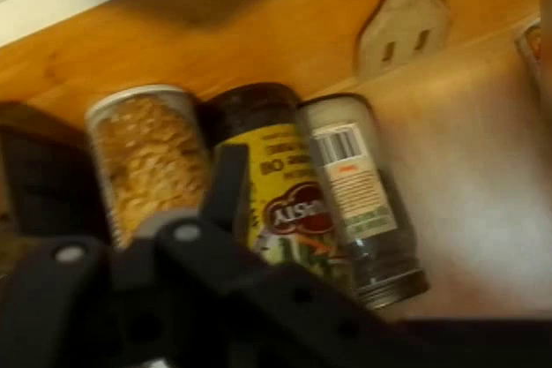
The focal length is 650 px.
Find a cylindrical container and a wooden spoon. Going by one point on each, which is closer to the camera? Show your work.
Cylindrical container: pixel (352, 162), depth ~ 41.1 cm
Wooden spoon: pixel (406, 28), depth ~ 35.3 cm
Depths: 35.3 < 41.1
Answer: wooden spoon
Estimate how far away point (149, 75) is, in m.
0.32
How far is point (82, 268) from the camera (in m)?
0.10
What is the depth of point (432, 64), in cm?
46.7
